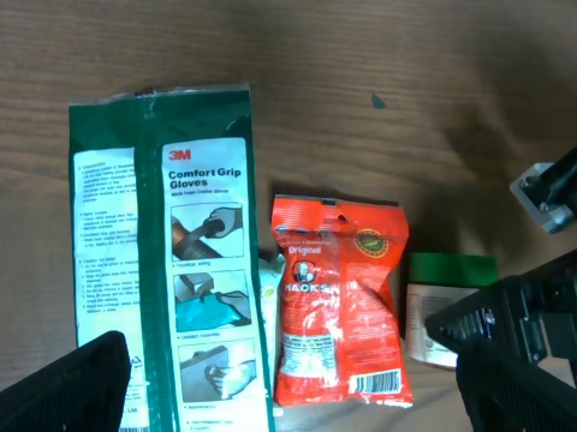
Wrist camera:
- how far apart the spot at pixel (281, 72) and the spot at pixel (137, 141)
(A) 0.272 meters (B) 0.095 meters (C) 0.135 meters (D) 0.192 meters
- (C) 0.135 meters
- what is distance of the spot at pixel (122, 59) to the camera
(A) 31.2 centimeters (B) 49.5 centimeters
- (A) 31.2 centimeters
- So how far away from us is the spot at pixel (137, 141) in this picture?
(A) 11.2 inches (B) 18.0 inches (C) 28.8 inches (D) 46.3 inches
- (A) 11.2 inches
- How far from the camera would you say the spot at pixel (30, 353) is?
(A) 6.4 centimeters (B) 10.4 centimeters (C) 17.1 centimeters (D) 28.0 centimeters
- (D) 28.0 centimeters
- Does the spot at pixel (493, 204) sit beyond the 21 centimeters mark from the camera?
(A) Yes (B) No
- (A) Yes
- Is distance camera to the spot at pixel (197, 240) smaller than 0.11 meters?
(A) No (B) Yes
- (A) No
